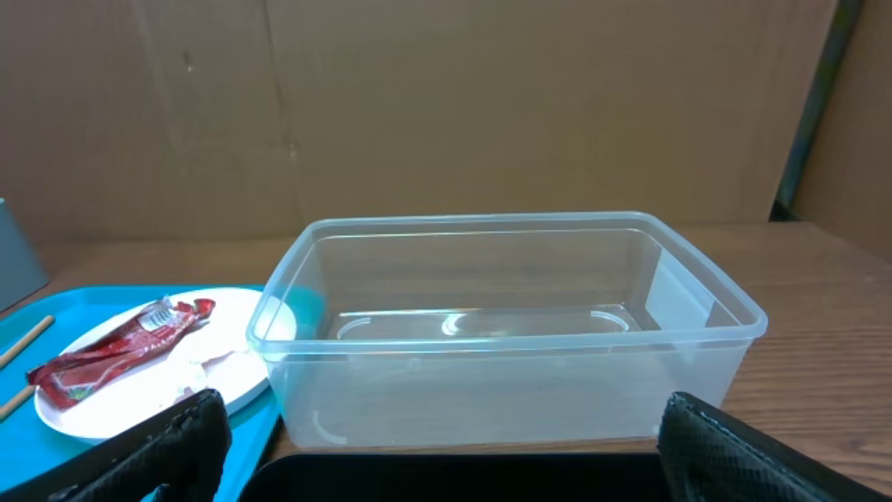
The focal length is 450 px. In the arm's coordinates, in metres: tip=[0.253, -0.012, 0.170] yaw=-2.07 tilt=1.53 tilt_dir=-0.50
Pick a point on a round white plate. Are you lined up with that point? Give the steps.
Round white plate: pixel (137, 395)
Going straight down, the gripper lands: below the picture
Gap right in the picture ≈ -0.238 m
Gap up in the picture ≈ 0.187 m
Picture right, in the arm's axes = (cos(yaw), sin(yaw)) = (cos(-2.07), sin(-2.07)) = (-0.479, -0.878)
Picture up, in the arm's axes = (-sin(yaw), cos(yaw)) = (0.878, -0.479)
Move = gap right × picture right + gap up × picture up = -0.238 × (-0.479, -0.878) + 0.187 × (0.878, -0.479) = (0.278, 0.119) m
Target = tip + move = (0.253, -0.012) + (0.278, 0.119) = (0.531, 0.107) m
Distance to move = √(0.278² + 0.119²) = 0.302 m
Lined up (within 0.02 m)? 0.302 ≥ 0.02, so no
